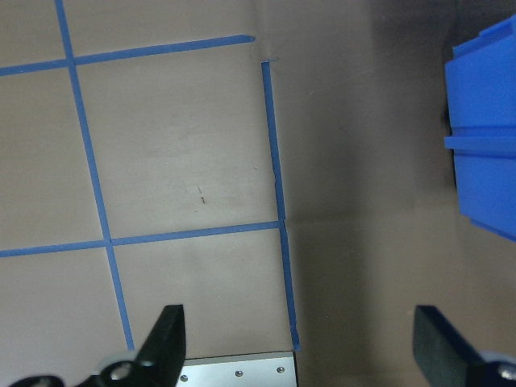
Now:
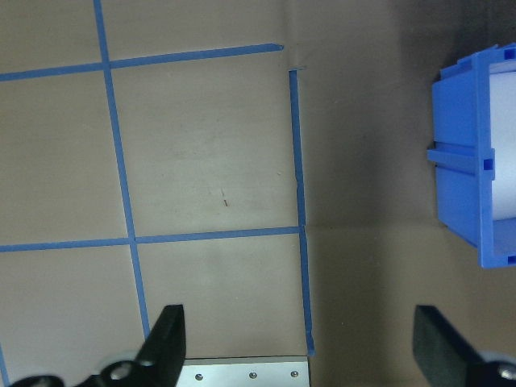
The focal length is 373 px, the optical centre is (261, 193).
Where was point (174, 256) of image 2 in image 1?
[152, 257]
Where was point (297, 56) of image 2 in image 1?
[269, 47]
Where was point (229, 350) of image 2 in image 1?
[213, 349]
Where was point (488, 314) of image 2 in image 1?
[469, 299]
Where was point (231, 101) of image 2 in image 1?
[204, 96]
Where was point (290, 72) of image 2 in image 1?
[263, 64]
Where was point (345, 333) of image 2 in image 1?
[329, 326]
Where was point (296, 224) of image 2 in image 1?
[276, 219]
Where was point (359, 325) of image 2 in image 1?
[342, 317]
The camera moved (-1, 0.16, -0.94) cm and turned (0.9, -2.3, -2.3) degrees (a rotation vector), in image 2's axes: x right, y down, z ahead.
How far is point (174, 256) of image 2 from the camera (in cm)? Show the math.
Match in image 1: (152, 257)
Lens distortion: small
Corrected for the turn = (152, 257) rotated by (-0.9, 2.3, 2.3) degrees = (165, 258)
Parallax in x = 165 - 174 = -9 px, too small to triangulate
Estimated depth ~ 52.8 cm
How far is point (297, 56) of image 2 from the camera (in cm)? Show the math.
Match in image 1: (269, 47)
Lens distortion: small
Corrected for the turn = (269, 47) rotated by (-0.9, 2.3, 2.3) degrees = (290, 54)
Parallax in x = 290 - 297 = -7 px, too small to triangulate
Estimated depth ~ 46.6 cm
